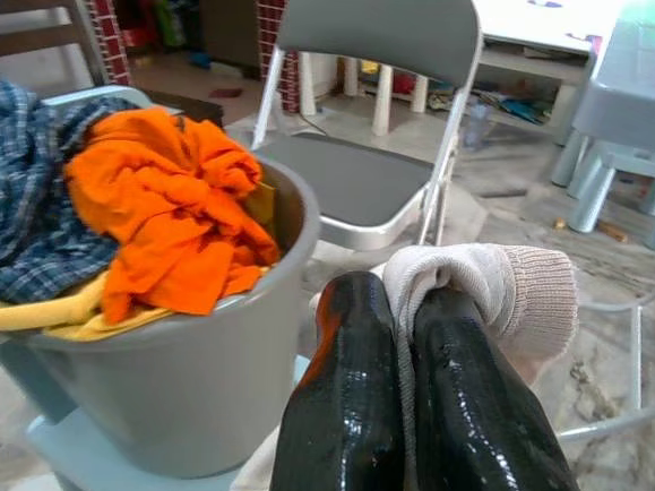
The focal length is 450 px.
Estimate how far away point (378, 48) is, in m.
0.909
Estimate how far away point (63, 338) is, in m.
0.319
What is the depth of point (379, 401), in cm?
6.2
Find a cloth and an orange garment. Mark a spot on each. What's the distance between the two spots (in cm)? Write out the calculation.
Cloth: at (51, 251), depth ≈ 37.2 cm
Orange garment: at (160, 181), depth ≈ 37.9 cm
Offset in the image plane ≈ 10.5 cm
Depth offset = 37.9 - 37.2 = 0.7 cm
Distance = sqrt(offset in the image plane^2 + depth offset^2) = sqrt(10.5^2 + 0.7^2) = 10.5 cm
